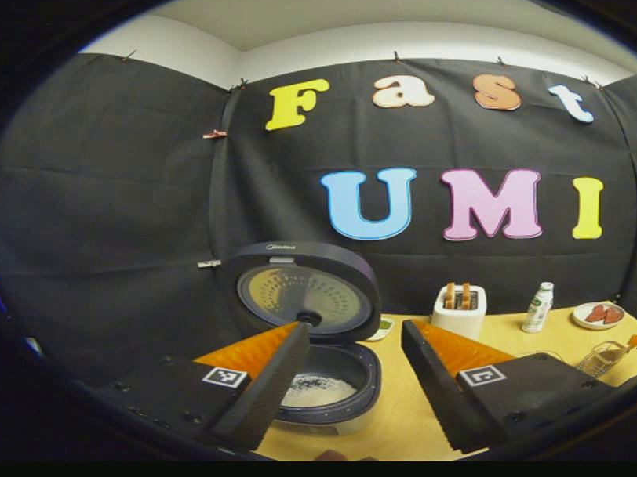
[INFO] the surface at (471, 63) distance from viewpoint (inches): 24
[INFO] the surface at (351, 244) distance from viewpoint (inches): 36
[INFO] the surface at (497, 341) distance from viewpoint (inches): 20
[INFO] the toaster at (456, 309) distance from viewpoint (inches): 21
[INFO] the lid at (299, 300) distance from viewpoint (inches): 16
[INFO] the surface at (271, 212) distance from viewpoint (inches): 39
